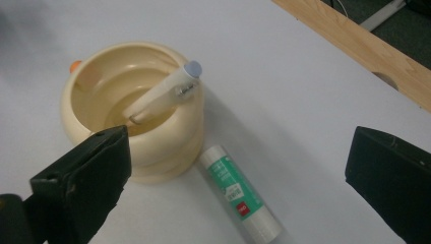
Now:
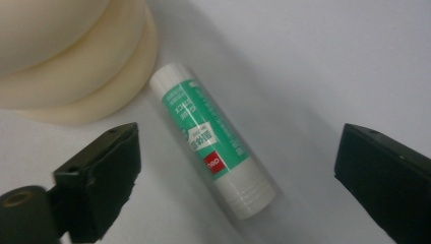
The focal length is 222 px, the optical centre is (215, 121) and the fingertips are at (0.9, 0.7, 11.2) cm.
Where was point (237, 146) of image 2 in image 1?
[256, 198]
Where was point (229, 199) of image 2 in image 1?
[252, 233]
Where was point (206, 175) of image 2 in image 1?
[237, 217]
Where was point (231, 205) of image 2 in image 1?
[253, 237]
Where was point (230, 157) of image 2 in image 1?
[252, 205]
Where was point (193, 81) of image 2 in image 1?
[227, 157]
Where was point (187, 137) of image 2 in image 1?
[224, 192]
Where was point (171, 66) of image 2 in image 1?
[214, 148]
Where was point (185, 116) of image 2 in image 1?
[224, 179]
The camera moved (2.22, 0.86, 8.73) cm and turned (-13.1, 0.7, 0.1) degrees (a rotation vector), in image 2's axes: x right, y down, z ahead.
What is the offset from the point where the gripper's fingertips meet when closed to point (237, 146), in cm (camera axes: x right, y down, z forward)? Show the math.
Match in image 1: (256, 198)
Lens distortion: small
With the camera's turn undone = (256, 198) rotated by (13.1, -0.7, -0.1) degrees = (251, 144)
Parallax in x = 251 - 237 = 14 px
Pixels from centre = 251 - 215 = 36 px
Depth = (focal length × move right - pixels from centre × move ahead) / parallax = (222 × 2.22 - 36 × 8.73) / 14 = (492.84 - 314.28) / 14 = 178.56 / 14 = 12.8 cm
Right of the camera = (x - centre x) × depth / focal length = (237 - 215) × 12.8 / 222 = 1.3 cm
Down from the camera = (y - centre y) × depth / focal length = (146 - 121) × 12.8 / 222 = 1.4 cm
Offset = (right, down, depth) - fingertips = (1.3, 1.4, 12.8) - (0.9, 0.7, 11.2) = (0.4, 0.7, 1.6) cm
Is that point where the fingertips would close? maybe
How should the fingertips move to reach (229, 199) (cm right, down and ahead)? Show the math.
Match in image 1: (252, 233)
Lens distortion: small
With the camera's turn undone = (252, 233) rotated by (13.1, -0.7, -0.1) degrees = (246, 175)
Parallax in y = 175 - 199 = -24 px
Pixels from centre = 175 - 121 = 54 px
Depth = (focal length × move down - pixels from centre × move ahead) / parallax = (222 × 0.86 - 54 × 8.73) / (-24) = (190.92 - 471.42) / (-24) = -280.5 / (-24) = 11.7 cm
Right of the camera = (x - centre x) × depth / focal length = (229 - 215) × 11.7 / 222 = 0.7 cm
Down from the camera = (y - centre y) × depth / focal length = (199 - 121) × 11.7 / 222 = 4.1 cm
Offset = (right, down, depth) - fingertips = (0.7, 4.1, 11.7) - (0.9, 0.7, 11.2) = (-0.2, 3.4, 0.5) cm
Is that point where the fingertips would close? no
